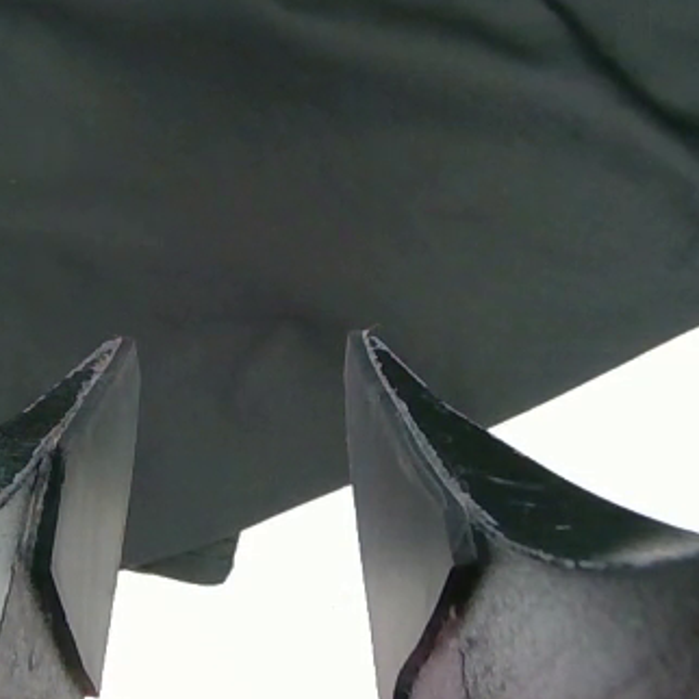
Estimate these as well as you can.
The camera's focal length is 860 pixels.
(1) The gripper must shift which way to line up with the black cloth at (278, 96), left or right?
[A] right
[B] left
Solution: [A]
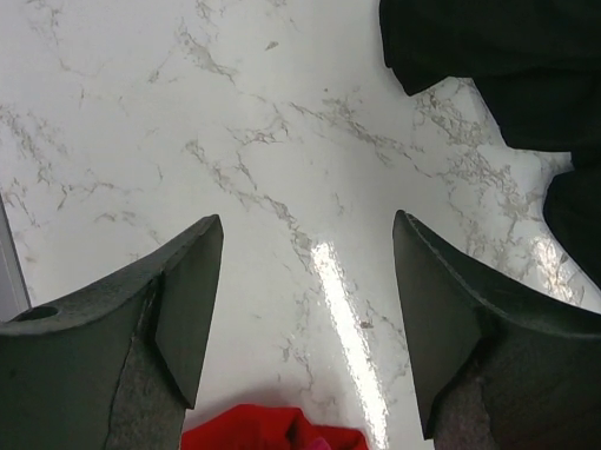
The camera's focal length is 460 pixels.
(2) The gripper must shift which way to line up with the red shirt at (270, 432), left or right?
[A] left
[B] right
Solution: [A]
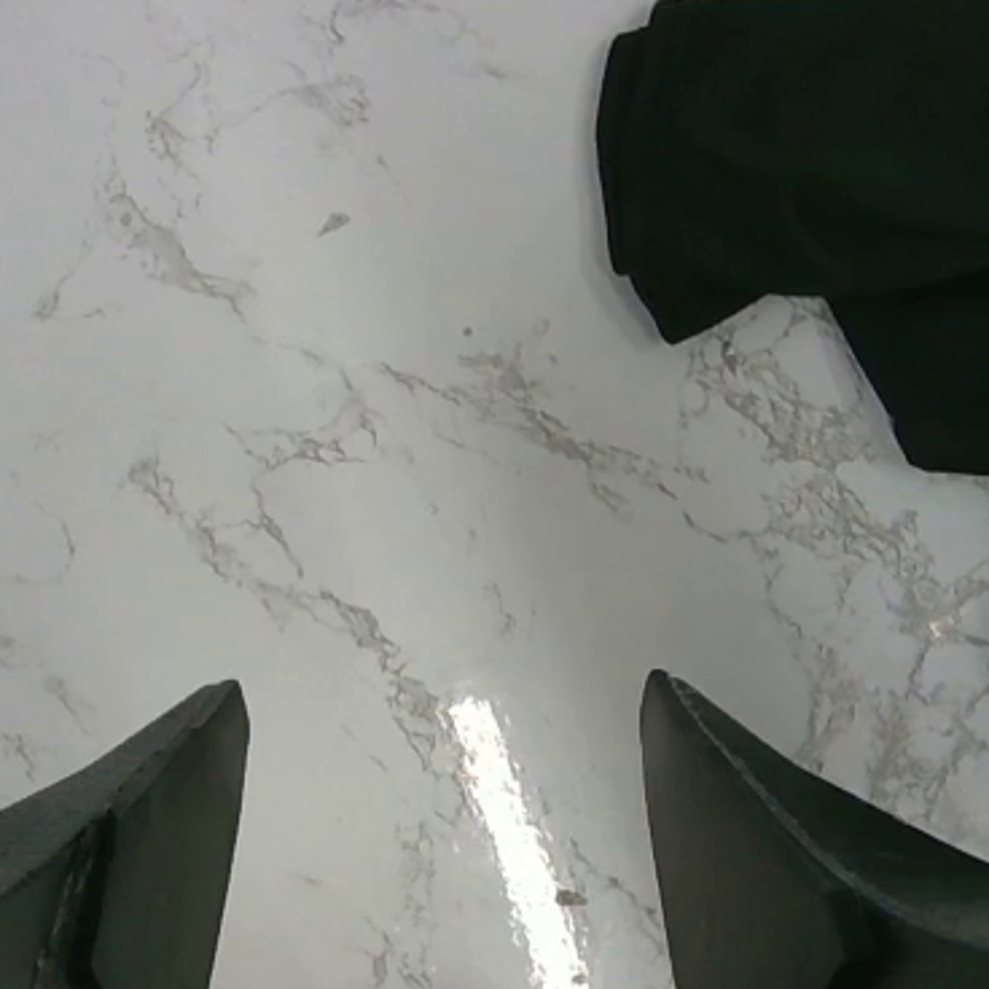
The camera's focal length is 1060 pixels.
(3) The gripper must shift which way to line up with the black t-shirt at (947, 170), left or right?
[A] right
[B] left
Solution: [A]
